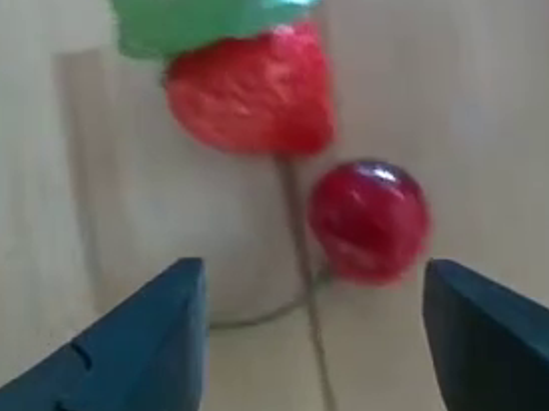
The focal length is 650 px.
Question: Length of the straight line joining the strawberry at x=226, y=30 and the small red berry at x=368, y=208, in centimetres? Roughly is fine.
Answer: 4 centimetres

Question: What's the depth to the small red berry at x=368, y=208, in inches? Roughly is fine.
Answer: 5 inches

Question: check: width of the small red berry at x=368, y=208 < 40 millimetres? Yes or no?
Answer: Yes

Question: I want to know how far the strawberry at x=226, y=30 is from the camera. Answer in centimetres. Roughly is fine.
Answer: 11 centimetres

